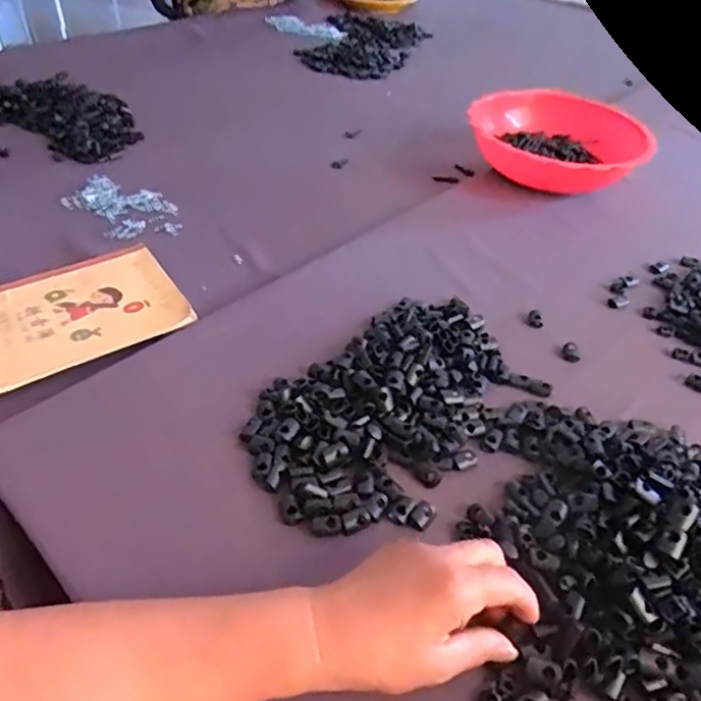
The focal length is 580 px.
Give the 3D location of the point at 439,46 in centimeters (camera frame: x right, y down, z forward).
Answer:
(21.3, -72.5, 137.6)

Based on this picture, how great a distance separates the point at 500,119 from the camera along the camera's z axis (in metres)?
0.889

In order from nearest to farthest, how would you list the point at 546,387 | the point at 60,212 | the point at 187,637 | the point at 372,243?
the point at 187,637 → the point at 546,387 → the point at 372,243 → the point at 60,212

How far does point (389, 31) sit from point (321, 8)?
1.284 ft

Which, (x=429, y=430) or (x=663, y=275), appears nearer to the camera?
(x=429, y=430)

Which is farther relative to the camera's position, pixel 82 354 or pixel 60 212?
pixel 60 212

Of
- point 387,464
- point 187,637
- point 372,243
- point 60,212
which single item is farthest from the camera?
point 60,212

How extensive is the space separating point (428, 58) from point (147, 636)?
1326 millimetres

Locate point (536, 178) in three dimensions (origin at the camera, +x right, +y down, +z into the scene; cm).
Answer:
(24.7, -22.8, 76.6)

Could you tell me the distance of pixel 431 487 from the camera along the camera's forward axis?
0.444m

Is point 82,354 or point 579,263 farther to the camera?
point 579,263

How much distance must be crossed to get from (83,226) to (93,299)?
226 mm

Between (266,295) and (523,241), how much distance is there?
1.085 ft

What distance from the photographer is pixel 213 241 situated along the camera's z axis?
699mm

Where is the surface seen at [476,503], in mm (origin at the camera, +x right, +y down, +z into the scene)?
(94, 115, 431)

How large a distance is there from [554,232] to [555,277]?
0.103 m

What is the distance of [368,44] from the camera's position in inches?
50.71

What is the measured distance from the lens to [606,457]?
0.444 meters

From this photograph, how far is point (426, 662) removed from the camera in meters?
0.313

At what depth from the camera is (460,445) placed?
1.539ft

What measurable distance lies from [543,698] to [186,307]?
44.1 cm

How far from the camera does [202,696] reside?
29.7cm

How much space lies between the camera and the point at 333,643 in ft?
1.003
